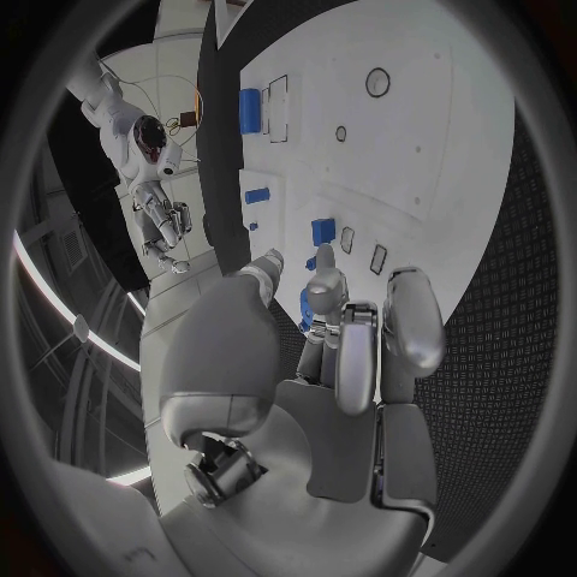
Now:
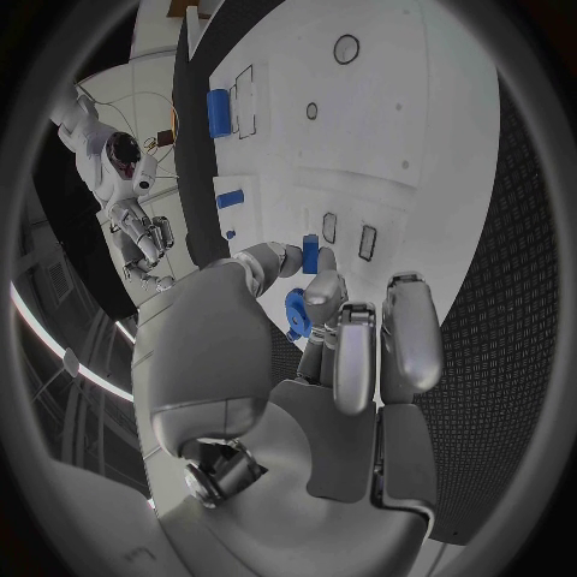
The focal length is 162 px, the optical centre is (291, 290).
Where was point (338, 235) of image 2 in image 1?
[354, 247]
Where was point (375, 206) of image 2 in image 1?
[388, 230]
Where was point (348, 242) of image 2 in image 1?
[361, 255]
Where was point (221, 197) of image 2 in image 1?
[249, 193]
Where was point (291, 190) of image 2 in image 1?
[316, 199]
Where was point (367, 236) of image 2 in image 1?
[378, 253]
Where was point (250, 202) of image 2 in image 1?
[275, 201]
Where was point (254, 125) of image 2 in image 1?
[286, 134]
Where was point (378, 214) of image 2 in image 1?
[389, 237]
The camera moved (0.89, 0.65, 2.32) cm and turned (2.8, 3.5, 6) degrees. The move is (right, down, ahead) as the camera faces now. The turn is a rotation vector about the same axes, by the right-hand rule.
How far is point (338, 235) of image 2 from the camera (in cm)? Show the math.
Match in image 1: (354, 247)
Lens distortion: too large to triangulate
Depth by eye ≈ 13.4 cm
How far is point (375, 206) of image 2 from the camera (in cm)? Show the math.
Match in image 1: (388, 230)
Lens distortion: too large to triangulate
Depth by eye ≈ 10.2 cm
